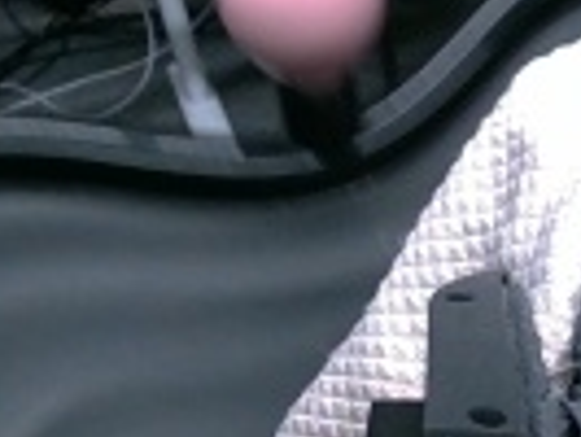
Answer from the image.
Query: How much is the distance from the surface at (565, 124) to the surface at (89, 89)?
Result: 1842 mm.
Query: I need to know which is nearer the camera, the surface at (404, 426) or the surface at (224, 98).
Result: The surface at (404, 426).
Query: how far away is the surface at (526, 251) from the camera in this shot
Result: 117 mm.
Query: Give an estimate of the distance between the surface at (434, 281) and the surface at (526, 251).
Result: 18 mm.
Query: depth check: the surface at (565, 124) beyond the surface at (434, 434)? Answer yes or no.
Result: Yes.
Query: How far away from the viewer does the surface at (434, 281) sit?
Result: 131 mm.
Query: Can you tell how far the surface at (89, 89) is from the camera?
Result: 1907 mm.
